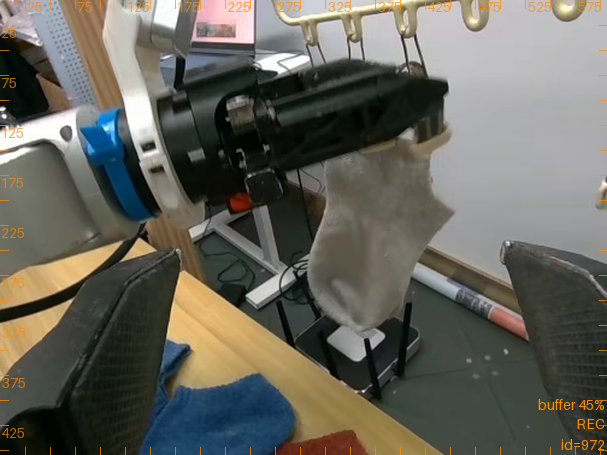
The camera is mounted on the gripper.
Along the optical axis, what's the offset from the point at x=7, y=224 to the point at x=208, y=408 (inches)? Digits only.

5.7

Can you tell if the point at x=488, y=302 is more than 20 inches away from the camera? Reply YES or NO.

YES

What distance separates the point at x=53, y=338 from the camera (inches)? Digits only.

2.7

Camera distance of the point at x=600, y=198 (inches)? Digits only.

6.4

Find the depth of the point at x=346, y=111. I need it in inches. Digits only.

6.9

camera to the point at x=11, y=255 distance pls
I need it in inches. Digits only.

7.2

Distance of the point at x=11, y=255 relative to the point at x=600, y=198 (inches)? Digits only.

8.7

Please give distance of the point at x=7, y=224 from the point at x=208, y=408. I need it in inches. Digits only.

7.8

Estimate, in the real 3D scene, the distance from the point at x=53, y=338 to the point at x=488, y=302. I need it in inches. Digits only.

46.7

